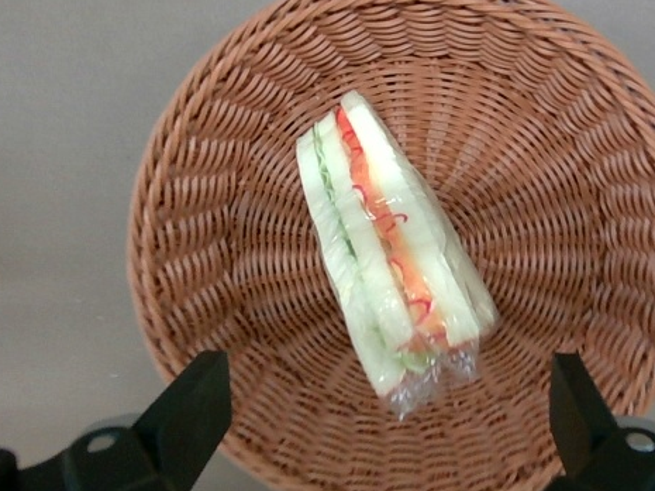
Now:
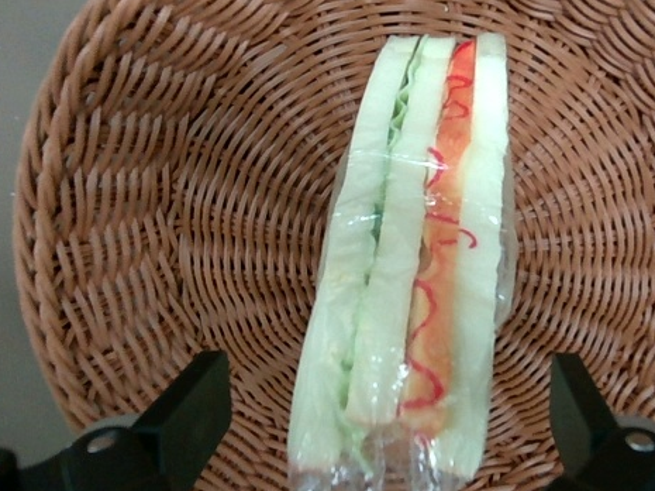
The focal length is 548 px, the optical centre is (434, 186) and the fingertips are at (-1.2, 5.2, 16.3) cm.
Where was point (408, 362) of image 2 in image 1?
[406, 304]
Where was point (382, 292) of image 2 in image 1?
[372, 279]
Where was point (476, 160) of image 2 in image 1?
[379, 172]
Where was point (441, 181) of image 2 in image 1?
[368, 198]
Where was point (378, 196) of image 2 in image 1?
[341, 232]
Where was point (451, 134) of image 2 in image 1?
[357, 169]
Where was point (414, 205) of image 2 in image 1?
[362, 222]
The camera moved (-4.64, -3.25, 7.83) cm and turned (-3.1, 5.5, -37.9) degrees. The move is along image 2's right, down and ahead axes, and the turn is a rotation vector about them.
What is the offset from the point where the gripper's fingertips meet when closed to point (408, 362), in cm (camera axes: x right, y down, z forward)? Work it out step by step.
Same point in image 1: (406, 304)
Lens distortion: small
Corrected for the turn = (406, 304) rotated by (3.1, -5.5, 37.9) degrees = (299, 218)
Parallax in y = 218 - 362 = -144 px
Pixels from centre = 218 - 186 = 32 px
Depth = (focal length × move down - pixels from centre × move ahead) / parallax = (548 × (-3.25) - 32 × 7.83) / (-144) = (-1781 - 250.56) / (-144) = -2031.56 / (-144) = 14.1 cm
Right of the camera = (x - centre x) × depth / focal length = (408 - 434) × 14.1 / 548 = -0.7 cm
Down from the camera = (y - centre y) × depth / focal length = (362 - 186) × 14.1 / 548 = 4.5 cm
From the fingertips = (right, down, depth) - fingertips = (-0.7, 4.5, 14.1) - (-1.2, 5.2, 16.3) = (0.5, -0.7, -2.2) cm
Is that point where the fingertips would close? maybe
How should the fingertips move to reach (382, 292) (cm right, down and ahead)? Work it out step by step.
Same point in image 1: (372, 279)
Lens distortion: small
Corrected for the turn = (372, 279) rotated by (3.1, -5.5, 37.9) degrees = (287, 177)
Parallax in y = 177 - 292 = -115 px
Pixels from centre = 177 - 186 = -9 px
Depth = (focal length × move down - pixels from centre × move ahead) / parallax = (548 × (-3.25) - (-9) × 7.83) / (-115) = (-1781 - (-70.47)) / (-115) = -1710.53 / (-115) = 14.9 cm
Right of the camera = (x - centre x) × depth / focal length = (382 - 434) × 14.9 / 548 = -1.4 cm
Down from the camera = (y - centre y) × depth / focal length = (292 - 186) × 14.9 / 548 = 2.9 cm
From the fingertips = (right, down, depth) - fingertips = (-1.4, 2.9, 14.9) - (-1.2, 5.2, 16.3) = (-0.2, -2.3, -1.4) cm
Is that point where the fingertips would close? no
